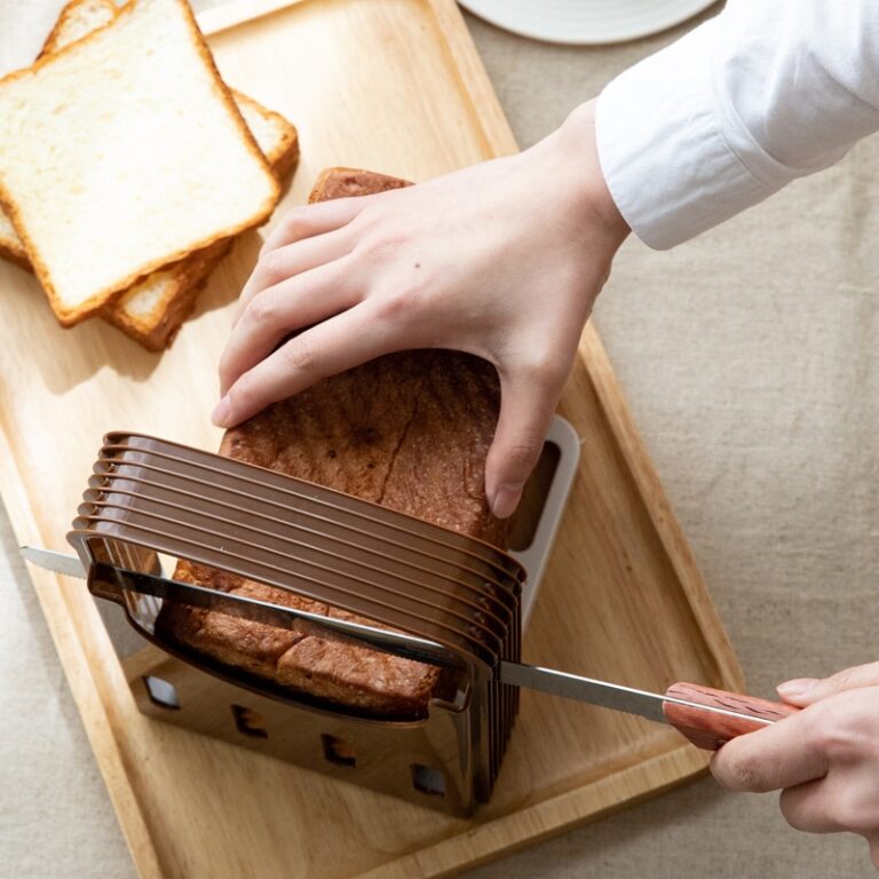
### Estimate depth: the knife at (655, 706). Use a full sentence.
The depth of the knife at (655, 706) is 0.644 metres.

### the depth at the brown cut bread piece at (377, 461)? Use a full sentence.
In this image, the depth of the brown cut bread piece at (377, 461) is roughly 0.710 metres.

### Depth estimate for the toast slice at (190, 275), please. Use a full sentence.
The estimated depth of the toast slice at (190, 275) from the camera is 0.852 metres.

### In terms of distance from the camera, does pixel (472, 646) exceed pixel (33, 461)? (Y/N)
N

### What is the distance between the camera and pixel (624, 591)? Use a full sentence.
In this image, the depth of pixel (624, 591) is roughly 0.826 metres.

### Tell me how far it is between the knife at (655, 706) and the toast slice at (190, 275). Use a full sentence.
Going straight from the knife at (655, 706) to the toast slice at (190, 275) covers 0.320 metres.

